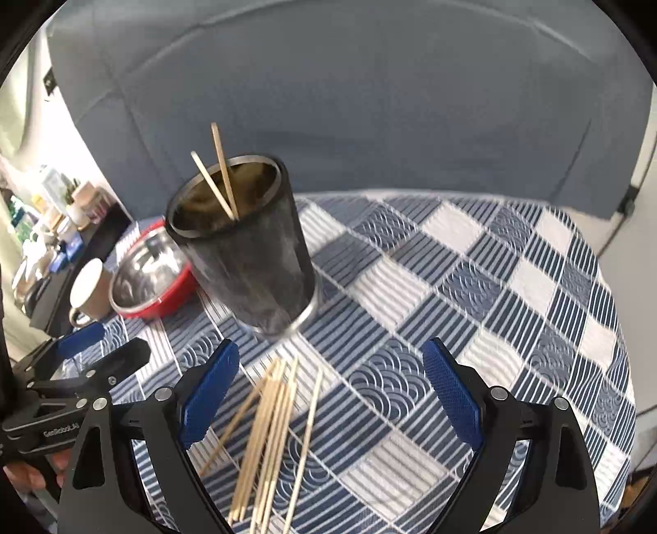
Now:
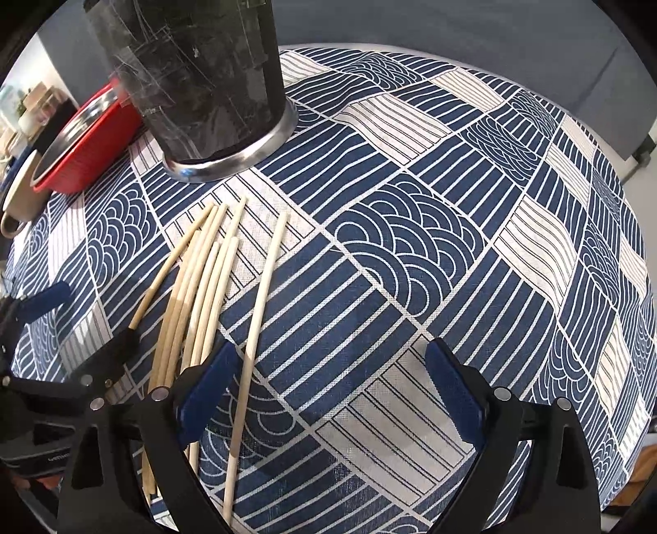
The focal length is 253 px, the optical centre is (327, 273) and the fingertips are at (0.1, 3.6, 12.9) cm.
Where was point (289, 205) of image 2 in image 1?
[323, 362]
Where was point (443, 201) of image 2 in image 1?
[416, 354]
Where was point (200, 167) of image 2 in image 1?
[265, 332]
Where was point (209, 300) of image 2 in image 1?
[282, 417]
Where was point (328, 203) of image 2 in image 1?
[345, 361]
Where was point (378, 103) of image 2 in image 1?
[378, 271]
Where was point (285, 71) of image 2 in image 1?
[310, 233]
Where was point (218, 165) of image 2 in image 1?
[276, 329]
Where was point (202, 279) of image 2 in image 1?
[277, 404]
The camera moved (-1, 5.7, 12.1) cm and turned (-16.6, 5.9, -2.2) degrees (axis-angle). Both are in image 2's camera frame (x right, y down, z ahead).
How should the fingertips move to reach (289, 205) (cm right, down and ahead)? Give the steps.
In image 1: (323, 362)
Lens distortion: too large to triangulate
Estimated depth ≈ 14.4 cm
Right of the camera = (x - centre x) * depth / focal length = (289 - 327) * 14.4 / 253 = -2.2 cm
Down from the camera = (y - centre y) * depth / focal length = (205 - 273) * 14.4 / 253 = -3.9 cm
From the fingertips = (right, down, depth) - fingertips = (-2.2, -3.9, 14.4) - (0.1, 3.6, 12.9) = (-2.3, -7.5, 1.5) cm
Between the fingers? no
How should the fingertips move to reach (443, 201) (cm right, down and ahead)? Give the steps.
In image 1: (416, 354)
Lens distortion: too large to triangulate
Estimated depth ≈ 14.4 cm
Right of the camera ≈ 7.4 cm
Down from the camera ≈ -4.6 cm
From the fingertips = (right, down, depth) - fingertips = (7.4, -4.6, 14.4) - (0.1, 3.6, 12.9) = (7.3, -8.2, 1.5) cm
Between the fingers? no
